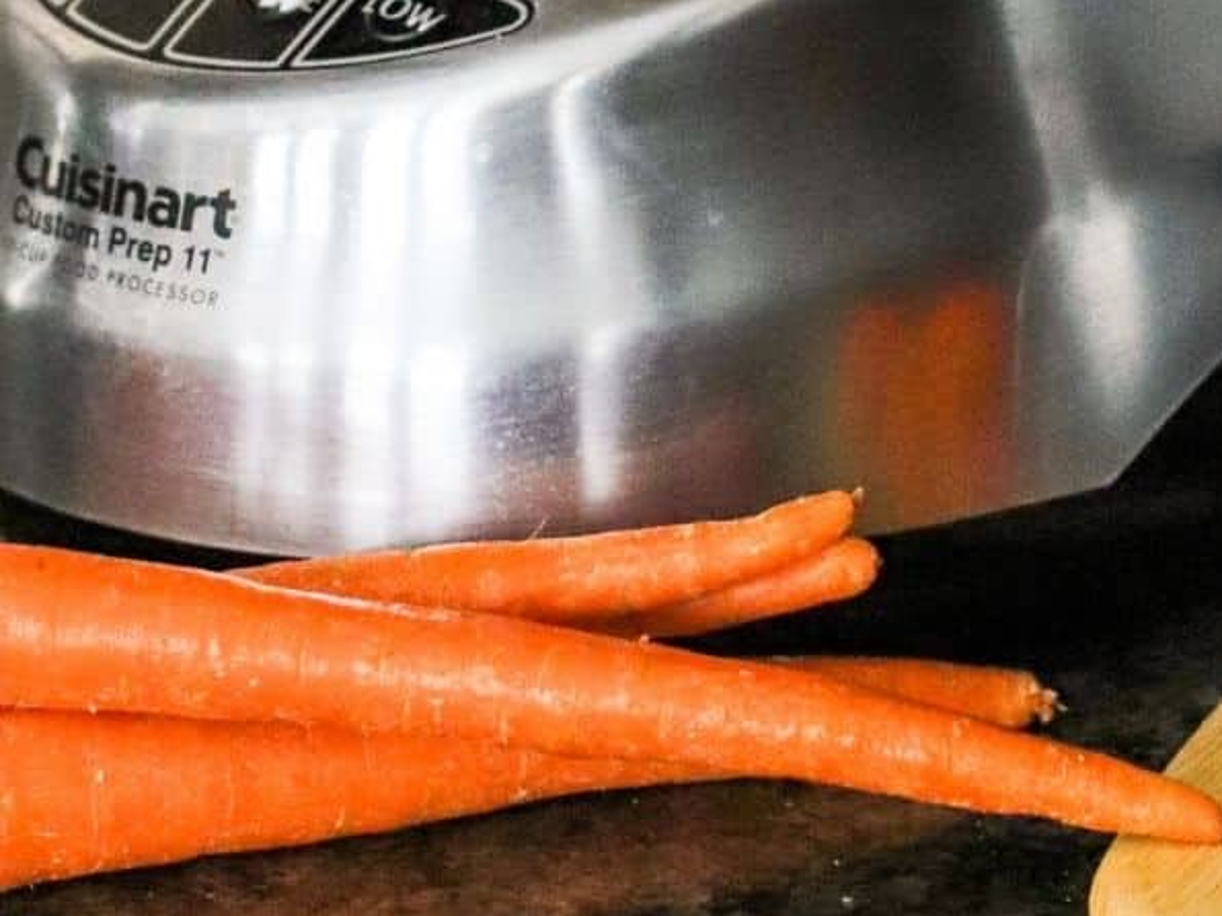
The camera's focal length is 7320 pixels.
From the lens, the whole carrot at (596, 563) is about 105.6 cm away.
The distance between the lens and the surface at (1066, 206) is 108.0 cm.
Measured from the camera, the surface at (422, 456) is 106.3 cm away.
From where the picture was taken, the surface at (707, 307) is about 106.1 cm away.
